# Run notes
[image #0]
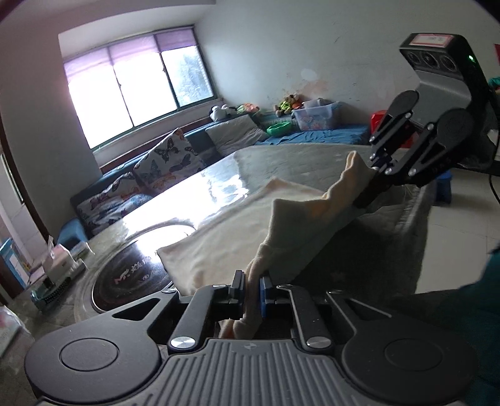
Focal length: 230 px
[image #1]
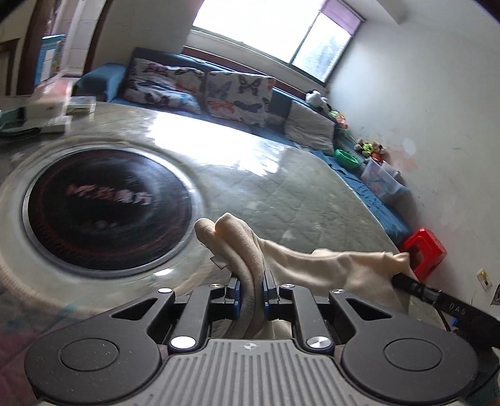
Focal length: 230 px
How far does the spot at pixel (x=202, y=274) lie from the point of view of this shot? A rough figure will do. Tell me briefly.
Roughly 0.2 m from the viewpoint.
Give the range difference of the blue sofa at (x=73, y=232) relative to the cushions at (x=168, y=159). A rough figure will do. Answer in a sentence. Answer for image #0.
That's about -0.8 m.
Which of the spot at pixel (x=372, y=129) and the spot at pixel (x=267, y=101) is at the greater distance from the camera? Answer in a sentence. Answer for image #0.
The farther one is the spot at pixel (x=267, y=101).
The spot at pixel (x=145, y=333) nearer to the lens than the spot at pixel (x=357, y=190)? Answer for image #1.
yep
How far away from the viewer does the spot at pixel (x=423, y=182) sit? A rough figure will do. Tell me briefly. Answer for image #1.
Roughly 1.7 m.
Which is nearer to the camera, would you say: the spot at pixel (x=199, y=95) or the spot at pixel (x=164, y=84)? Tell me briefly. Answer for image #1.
the spot at pixel (x=164, y=84)
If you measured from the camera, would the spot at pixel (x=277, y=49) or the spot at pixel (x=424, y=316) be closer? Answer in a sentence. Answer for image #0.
Pretty sure it's the spot at pixel (x=424, y=316).
